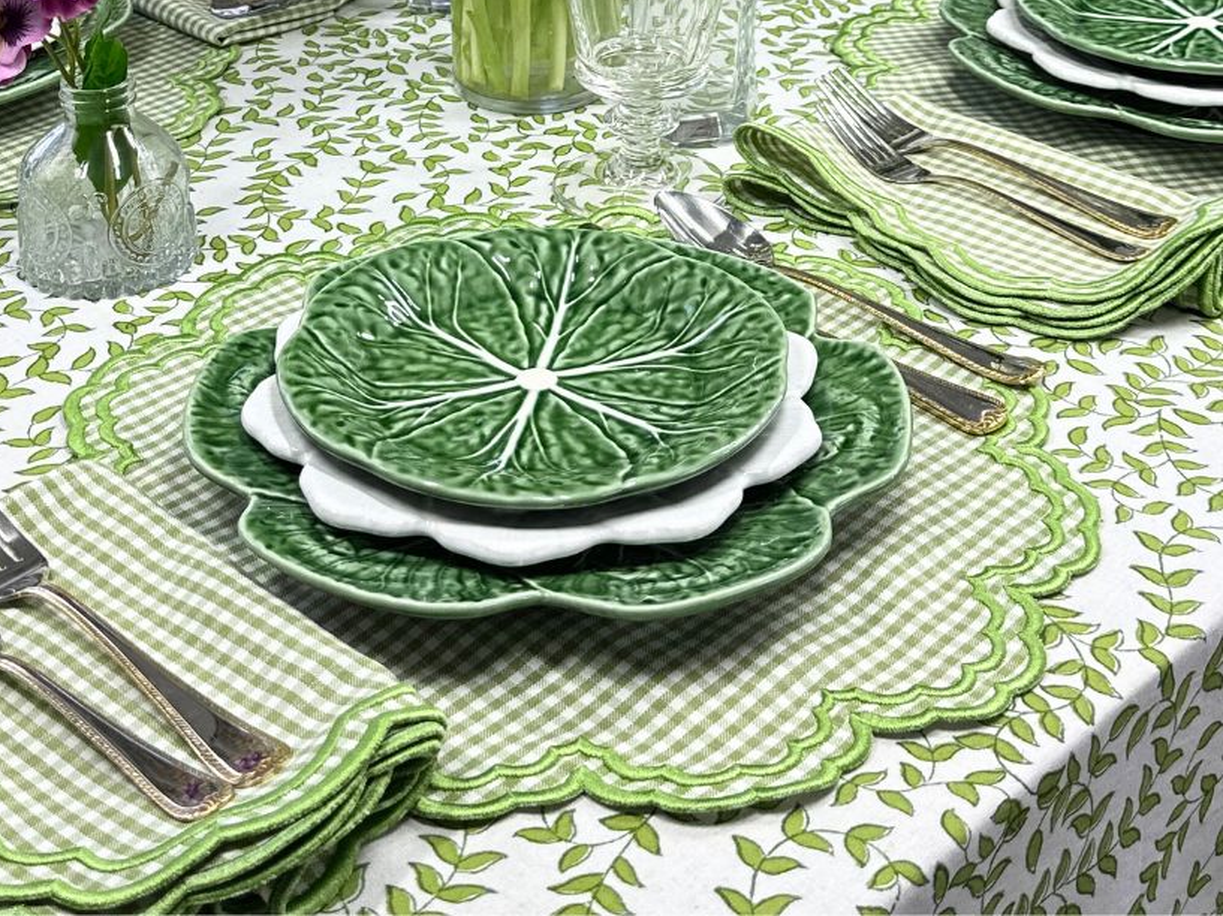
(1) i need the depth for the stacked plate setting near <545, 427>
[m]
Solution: Looks like 1.081 metres.
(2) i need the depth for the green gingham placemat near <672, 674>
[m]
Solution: Looks like 0.992 metres.
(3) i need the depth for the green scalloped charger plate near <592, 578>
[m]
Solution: Looks like 1.004 metres.
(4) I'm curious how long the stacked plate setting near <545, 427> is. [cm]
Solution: I'd guess 27.1 centimetres.
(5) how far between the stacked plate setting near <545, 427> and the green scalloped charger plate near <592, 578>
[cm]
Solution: Somewhere around 9.1 centimetres.
